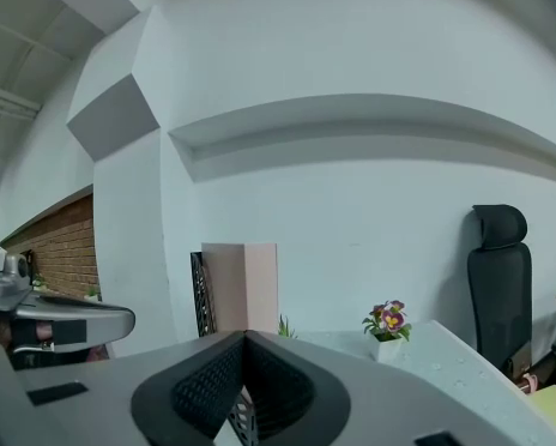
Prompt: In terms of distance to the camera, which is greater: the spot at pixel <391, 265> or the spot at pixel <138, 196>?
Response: The spot at pixel <391, 265>.

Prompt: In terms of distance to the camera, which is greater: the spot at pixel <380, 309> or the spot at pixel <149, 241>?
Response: The spot at pixel <149, 241>.

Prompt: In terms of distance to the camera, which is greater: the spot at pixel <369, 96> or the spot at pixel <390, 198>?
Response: The spot at pixel <390, 198>.

